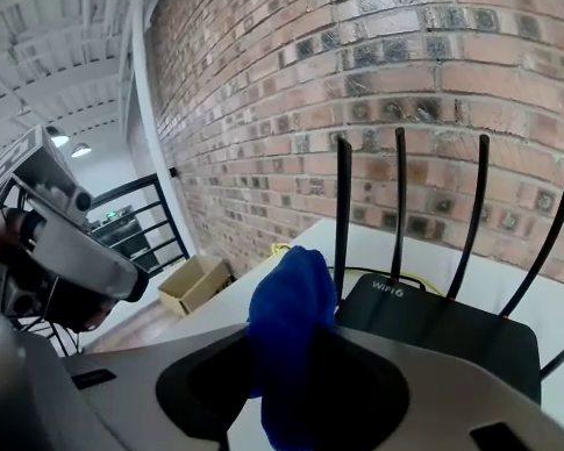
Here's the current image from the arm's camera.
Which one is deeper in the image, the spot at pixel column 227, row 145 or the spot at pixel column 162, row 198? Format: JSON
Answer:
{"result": "spot at pixel column 162, row 198"}
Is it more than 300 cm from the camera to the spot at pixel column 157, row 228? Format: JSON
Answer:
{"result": false}
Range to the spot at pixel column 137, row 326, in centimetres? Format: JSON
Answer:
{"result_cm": 109.6}
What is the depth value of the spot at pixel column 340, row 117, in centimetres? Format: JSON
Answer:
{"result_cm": 36.7}
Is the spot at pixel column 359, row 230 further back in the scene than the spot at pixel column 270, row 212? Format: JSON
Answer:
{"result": false}
